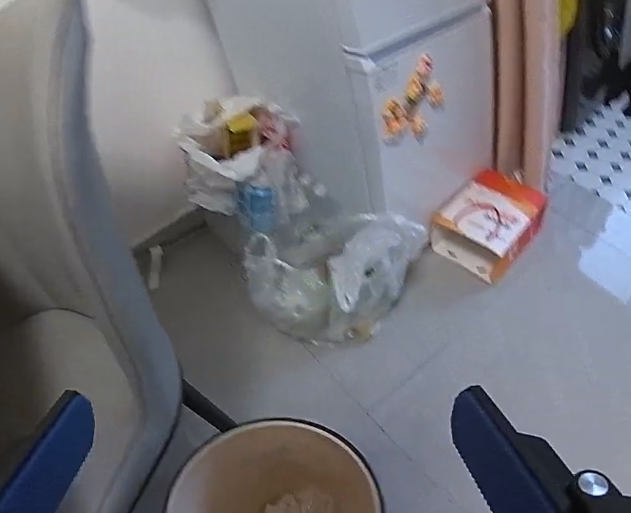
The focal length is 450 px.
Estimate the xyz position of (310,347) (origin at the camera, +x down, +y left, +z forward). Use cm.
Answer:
(21.1, 1.0, 103.2)

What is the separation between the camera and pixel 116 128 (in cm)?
105.9

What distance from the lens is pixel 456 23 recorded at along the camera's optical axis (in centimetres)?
84.3

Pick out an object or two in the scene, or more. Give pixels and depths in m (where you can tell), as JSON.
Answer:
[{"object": "grey chair", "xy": [36, 199]}, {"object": "orange-white box", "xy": [487, 222], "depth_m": 1.054}]

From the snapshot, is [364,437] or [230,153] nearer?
[364,437]

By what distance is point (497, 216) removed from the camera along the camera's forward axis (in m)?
1.059

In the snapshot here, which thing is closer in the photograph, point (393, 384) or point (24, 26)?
point (24, 26)

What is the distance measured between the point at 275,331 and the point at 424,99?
0.632 metres

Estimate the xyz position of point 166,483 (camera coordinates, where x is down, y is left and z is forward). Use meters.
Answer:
(0.479, 0.305, 0.826)

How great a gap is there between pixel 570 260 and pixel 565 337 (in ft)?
0.799

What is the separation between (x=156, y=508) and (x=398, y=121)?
932 millimetres

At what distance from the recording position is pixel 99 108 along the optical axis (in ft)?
3.298

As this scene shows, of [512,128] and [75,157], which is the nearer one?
[75,157]

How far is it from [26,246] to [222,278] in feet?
2.216

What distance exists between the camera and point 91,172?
360 millimetres

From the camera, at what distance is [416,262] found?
45.57 inches

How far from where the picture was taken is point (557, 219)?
1164 millimetres

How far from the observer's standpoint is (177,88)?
43.70 inches
